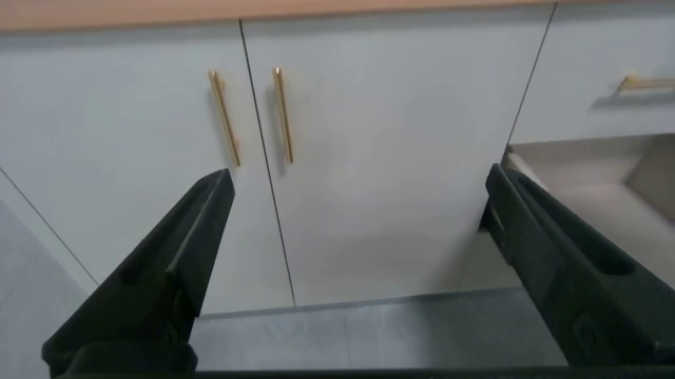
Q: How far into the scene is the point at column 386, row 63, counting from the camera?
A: 44.4cm
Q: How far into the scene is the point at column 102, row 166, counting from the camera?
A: 49.2cm
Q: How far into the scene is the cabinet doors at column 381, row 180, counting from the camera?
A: 57.9cm
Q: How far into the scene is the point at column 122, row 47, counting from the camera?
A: 39.0cm
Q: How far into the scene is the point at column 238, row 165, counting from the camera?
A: 50.8cm
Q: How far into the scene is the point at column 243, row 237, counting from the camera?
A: 63.0cm
